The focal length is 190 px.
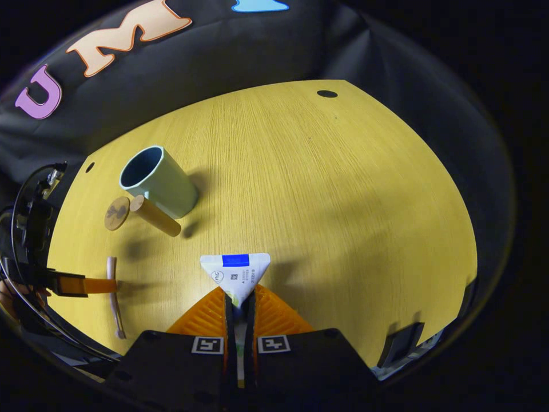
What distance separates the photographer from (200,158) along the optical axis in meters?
0.321

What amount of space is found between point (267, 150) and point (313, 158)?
0.266 feet

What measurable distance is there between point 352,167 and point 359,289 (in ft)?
0.644

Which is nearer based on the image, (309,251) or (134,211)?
(134,211)

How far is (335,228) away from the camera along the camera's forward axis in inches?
8.78

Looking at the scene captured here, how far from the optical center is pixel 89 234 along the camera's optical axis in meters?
0.256

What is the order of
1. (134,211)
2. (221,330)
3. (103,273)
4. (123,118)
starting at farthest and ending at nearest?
1. (123,118)
2. (103,273)
3. (134,211)
4. (221,330)

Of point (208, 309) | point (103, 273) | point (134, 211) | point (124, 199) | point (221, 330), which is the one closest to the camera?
point (221, 330)

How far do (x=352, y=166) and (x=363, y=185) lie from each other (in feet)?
0.131

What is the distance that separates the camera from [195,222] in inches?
9.87

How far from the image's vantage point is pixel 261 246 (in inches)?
8.74

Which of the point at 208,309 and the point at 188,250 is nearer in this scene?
the point at 208,309

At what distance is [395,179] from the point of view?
247mm

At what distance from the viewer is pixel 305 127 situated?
32.8 cm

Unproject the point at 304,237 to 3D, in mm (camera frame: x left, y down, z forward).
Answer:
(-38, 43, 222)

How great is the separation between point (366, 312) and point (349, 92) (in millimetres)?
571

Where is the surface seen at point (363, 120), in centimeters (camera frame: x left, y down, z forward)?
(-20.4, -20.7, 32.5)

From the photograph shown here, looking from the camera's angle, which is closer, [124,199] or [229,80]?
[124,199]

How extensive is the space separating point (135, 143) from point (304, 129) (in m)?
0.480

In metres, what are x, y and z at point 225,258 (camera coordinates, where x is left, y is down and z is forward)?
(0.034, 0.042, 0.120)

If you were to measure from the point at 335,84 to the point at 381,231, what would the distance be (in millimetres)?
523

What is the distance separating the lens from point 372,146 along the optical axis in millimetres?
285

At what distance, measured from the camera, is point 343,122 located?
32.6 cm
